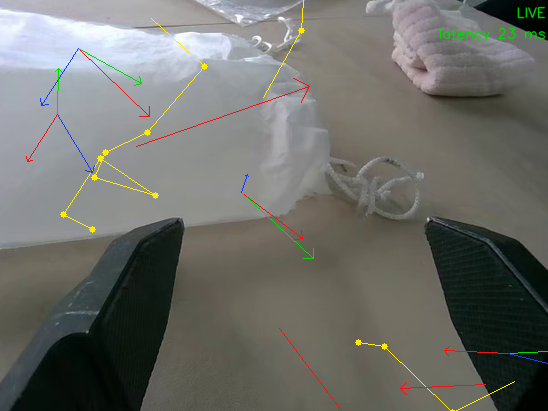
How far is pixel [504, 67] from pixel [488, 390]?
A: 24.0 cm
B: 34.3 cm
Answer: B
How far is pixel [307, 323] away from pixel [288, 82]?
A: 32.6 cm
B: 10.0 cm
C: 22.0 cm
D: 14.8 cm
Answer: B
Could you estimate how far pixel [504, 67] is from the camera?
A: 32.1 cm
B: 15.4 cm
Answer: A
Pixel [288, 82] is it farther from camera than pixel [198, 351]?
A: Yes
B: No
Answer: A
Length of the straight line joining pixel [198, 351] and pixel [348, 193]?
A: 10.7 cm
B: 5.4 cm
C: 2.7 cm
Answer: A
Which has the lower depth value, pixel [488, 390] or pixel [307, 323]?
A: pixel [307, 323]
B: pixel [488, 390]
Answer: B
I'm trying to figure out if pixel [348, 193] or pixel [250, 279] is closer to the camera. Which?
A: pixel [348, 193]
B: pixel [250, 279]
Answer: B
